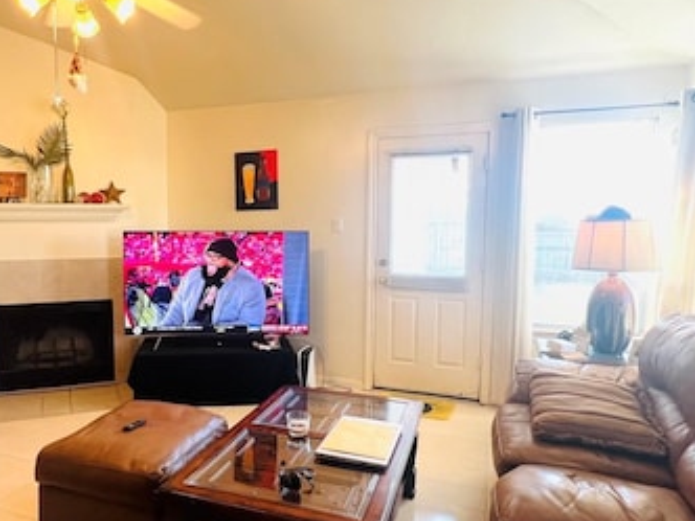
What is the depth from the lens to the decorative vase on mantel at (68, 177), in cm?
407.4
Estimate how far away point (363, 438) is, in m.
2.084
